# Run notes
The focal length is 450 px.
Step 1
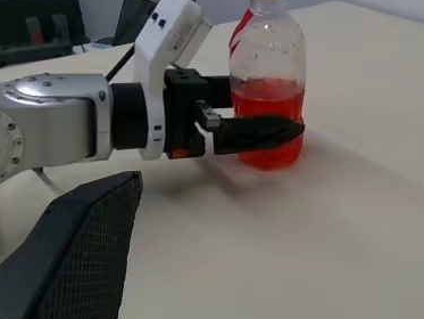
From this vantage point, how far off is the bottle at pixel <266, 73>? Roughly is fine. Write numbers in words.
thirteen inches
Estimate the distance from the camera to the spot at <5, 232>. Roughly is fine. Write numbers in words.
thirteen inches
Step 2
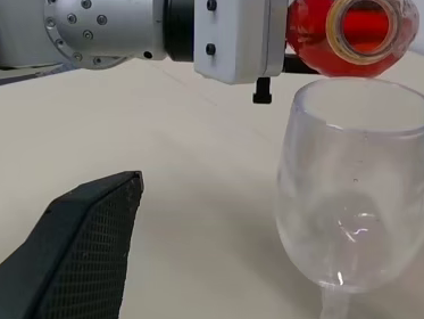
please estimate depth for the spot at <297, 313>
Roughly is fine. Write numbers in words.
twelve inches
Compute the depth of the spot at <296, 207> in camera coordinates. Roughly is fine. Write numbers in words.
eight inches
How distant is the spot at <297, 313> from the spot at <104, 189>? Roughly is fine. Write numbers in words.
ten inches
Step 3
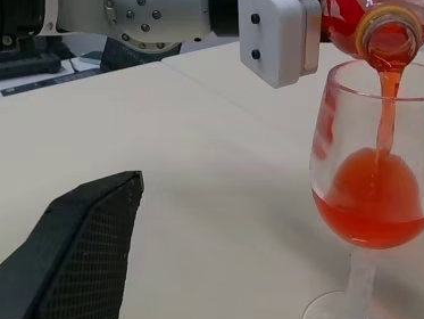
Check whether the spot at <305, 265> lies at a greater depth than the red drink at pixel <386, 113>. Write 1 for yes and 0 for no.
1
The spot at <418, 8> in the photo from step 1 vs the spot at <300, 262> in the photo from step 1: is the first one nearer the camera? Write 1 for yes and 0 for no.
0
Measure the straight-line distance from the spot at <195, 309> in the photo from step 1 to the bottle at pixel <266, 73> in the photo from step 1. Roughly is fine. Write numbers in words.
seven inches
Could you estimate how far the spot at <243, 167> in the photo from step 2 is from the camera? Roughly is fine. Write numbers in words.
eighteen inches
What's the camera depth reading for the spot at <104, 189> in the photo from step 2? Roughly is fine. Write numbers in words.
three inches
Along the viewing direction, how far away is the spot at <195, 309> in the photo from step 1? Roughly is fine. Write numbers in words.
ten inches
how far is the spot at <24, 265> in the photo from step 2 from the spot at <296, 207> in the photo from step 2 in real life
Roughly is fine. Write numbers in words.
six inches
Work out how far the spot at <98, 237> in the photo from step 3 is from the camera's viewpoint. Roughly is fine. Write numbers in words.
three inches
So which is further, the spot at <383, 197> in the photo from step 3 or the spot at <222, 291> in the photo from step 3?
the spot at <222, 291> in the photo from step 3
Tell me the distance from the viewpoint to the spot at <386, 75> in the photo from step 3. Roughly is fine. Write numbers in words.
eight inches
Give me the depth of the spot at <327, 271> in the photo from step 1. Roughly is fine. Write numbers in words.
eleven inches
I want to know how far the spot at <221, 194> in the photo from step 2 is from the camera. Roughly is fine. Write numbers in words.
seventeen inches
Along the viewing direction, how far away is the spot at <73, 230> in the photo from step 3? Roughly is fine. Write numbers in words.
three inches
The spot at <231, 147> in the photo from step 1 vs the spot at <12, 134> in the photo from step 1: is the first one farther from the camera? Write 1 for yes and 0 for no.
1
